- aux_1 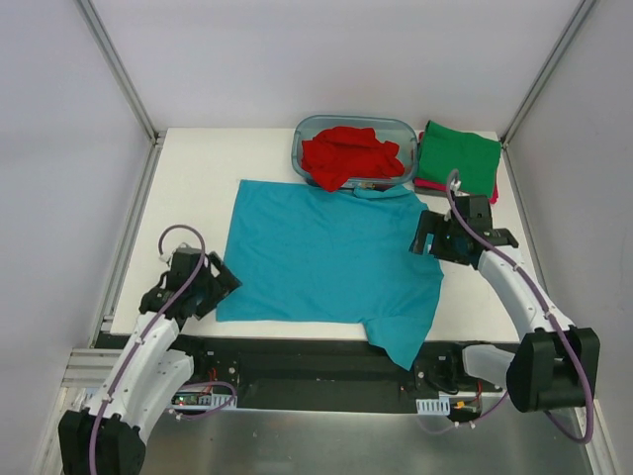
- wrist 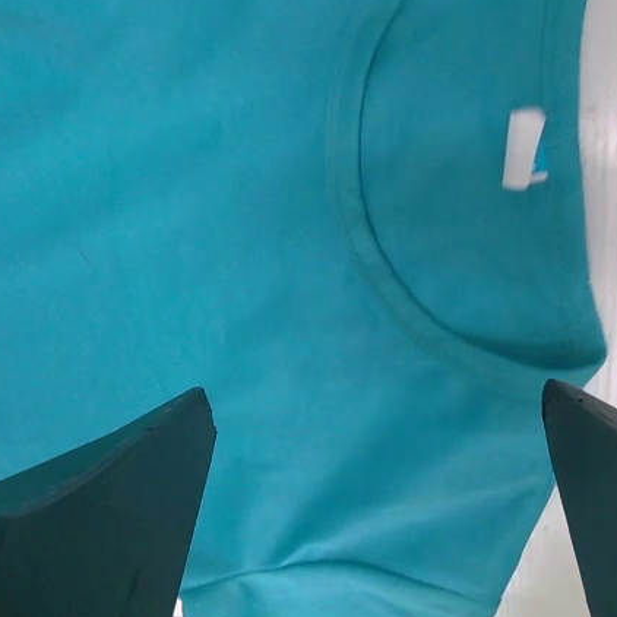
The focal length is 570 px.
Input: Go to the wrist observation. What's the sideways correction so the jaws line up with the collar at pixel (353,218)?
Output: Probably 0.4 in to the left.
